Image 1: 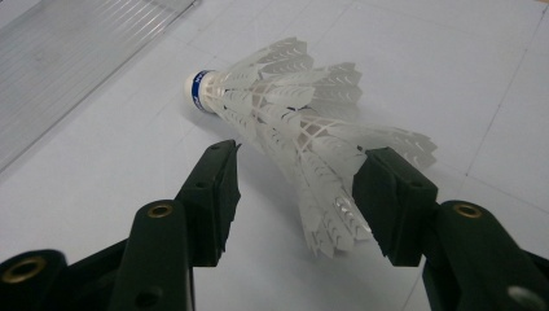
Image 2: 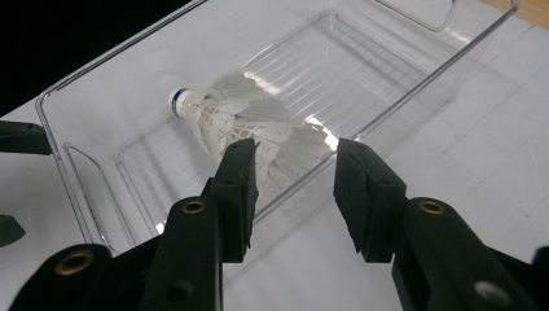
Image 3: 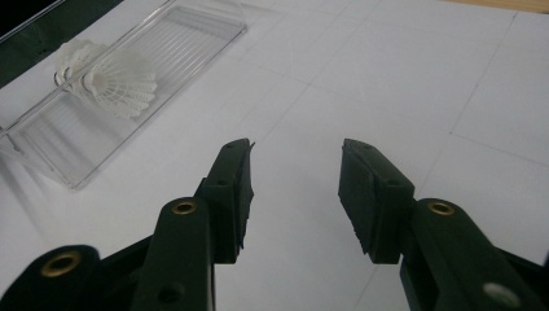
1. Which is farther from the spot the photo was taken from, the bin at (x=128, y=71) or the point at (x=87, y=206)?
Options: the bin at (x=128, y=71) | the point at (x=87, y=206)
the bin at (x=128, y=71)
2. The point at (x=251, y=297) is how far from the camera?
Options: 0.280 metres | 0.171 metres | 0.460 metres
0.171 metres
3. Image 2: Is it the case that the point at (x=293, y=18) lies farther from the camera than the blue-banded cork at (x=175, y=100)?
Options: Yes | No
Yes
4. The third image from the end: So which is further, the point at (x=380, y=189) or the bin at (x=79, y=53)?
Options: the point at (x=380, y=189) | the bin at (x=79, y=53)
the bin at (x=79, y=53)
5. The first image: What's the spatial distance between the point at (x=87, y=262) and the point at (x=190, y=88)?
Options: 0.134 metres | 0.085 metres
0.134 metres
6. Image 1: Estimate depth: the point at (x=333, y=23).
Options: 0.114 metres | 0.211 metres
0.211 metres
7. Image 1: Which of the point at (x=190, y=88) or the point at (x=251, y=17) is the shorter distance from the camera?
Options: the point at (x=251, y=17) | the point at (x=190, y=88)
the point at (x=190, y=88)
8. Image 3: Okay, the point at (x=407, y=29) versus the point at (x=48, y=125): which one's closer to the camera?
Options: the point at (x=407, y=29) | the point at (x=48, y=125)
the point at (x=407, y=29)
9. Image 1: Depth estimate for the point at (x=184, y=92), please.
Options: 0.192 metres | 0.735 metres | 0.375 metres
0.192 metres
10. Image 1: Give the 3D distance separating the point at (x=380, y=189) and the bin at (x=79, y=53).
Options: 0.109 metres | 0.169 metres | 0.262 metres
0.262 metres
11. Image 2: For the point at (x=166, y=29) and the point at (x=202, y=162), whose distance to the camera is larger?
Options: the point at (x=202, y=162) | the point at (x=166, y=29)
the point at (x=166, y=29)
